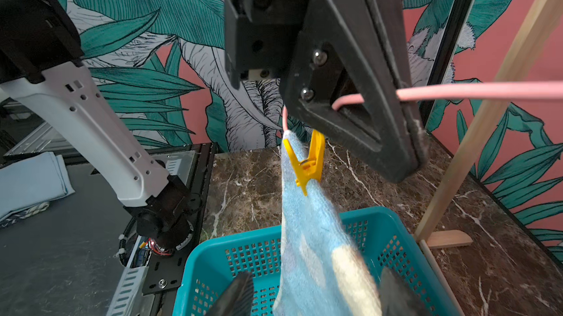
- Left or right: where is the teal basket located at (x=227, y=256) relative to the jaws?
- Left.
- How far does the camera sit from the teal basket located at (x=227, y=256)? A rough figure will do.
- 364 mm.
